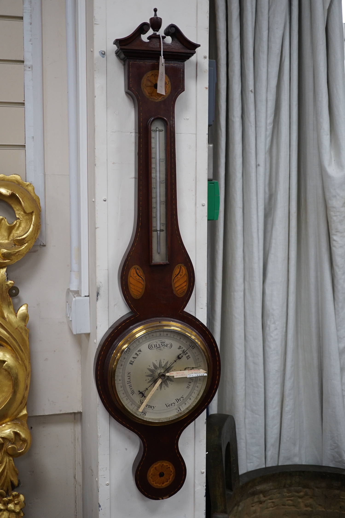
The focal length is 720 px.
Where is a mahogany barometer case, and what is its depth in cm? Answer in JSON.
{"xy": [157, 281], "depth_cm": 144.8}
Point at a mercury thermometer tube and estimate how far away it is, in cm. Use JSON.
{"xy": [158, 191], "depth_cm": 141.8}
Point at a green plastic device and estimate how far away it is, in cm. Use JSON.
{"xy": [213, 200], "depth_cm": 154.1}
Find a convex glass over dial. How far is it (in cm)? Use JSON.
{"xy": [159, 371], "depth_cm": 144.4}
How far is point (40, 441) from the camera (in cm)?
167.6
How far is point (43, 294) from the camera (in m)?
1.647
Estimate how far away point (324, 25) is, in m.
1.697
